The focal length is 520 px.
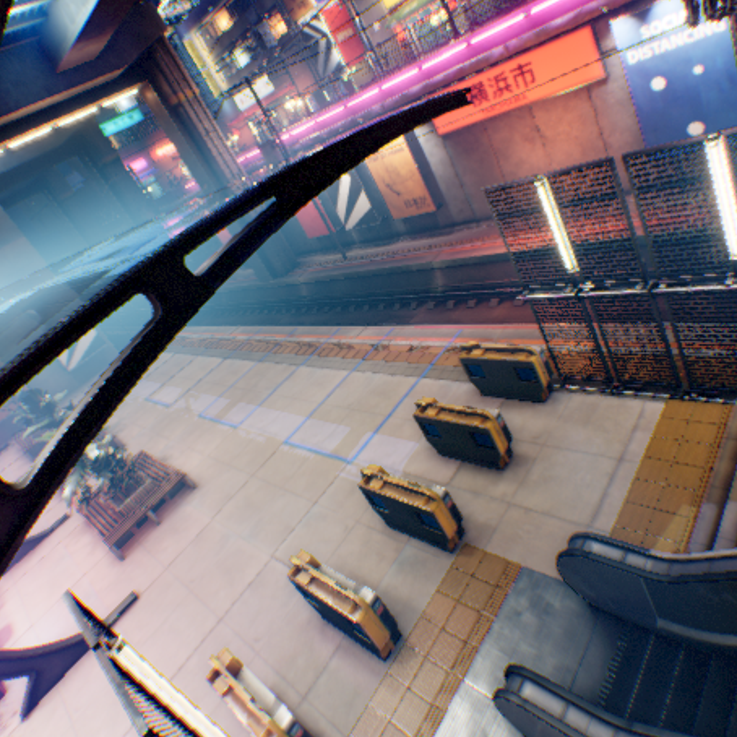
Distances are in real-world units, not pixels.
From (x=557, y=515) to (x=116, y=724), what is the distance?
908 cm

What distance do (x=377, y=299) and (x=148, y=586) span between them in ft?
47.9

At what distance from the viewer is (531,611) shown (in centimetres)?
834

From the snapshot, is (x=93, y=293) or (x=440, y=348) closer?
(x=93, y=293)

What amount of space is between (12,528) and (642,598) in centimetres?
728

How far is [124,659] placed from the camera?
15.5 ft

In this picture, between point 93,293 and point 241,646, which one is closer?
point 93,293

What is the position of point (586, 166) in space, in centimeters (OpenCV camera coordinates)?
(355, -332, 821)

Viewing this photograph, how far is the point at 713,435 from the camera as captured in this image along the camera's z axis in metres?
9.14

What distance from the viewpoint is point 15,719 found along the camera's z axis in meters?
11.8

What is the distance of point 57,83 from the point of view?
21402 mm

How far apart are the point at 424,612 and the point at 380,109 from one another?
19077mm

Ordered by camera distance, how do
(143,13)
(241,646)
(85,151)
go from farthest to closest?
(85,151) > (143,13) > (241,646)

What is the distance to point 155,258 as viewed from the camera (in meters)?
5.72

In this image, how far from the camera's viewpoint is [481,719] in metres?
7.56

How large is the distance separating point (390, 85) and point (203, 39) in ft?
113

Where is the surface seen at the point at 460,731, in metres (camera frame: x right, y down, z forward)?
(1.23, 4.82, 7.58)

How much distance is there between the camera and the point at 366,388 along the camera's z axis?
15.8 meters

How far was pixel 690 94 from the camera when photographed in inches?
548

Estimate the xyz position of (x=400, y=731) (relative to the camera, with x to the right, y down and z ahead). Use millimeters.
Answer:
(437, 5059, 7940)

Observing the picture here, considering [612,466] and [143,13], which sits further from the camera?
[143,13]

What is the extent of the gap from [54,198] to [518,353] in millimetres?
50152

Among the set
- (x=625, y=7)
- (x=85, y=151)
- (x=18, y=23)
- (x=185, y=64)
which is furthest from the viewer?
(x=185, y=64)
